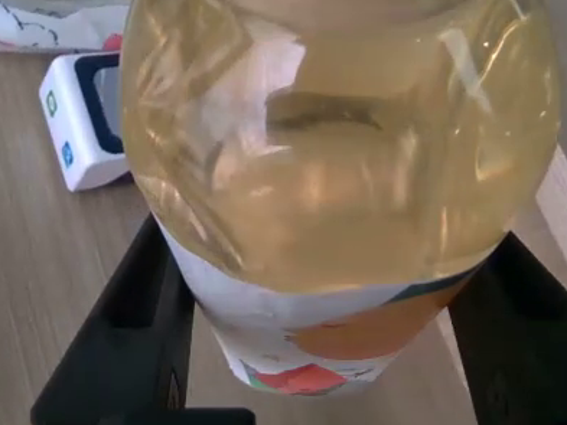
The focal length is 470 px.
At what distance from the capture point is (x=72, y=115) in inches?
13.40

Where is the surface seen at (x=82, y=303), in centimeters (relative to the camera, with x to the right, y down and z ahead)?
(-14.6, 6.6, 34.1)

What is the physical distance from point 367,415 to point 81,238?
0.303 m

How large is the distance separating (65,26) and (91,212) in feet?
0.457

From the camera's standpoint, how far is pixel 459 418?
51.4 centimetres

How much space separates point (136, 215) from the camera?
390 mm

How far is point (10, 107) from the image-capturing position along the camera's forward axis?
36.3 cm

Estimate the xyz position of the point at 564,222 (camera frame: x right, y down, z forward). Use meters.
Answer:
(0.157, 0.006, 0.267)

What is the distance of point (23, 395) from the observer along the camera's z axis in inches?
11.80

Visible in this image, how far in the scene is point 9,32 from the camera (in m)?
0.325

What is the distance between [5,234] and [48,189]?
1.83 inches

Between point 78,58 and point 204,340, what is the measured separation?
0.768 ft

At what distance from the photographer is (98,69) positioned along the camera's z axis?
35.6cm

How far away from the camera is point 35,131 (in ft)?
1.205

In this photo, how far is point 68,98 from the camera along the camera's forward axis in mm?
343

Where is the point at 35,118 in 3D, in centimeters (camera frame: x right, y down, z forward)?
(-19.8, -7.5, 37.1)

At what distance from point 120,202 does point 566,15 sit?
14.80 inches

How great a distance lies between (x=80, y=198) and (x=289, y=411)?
0.246m
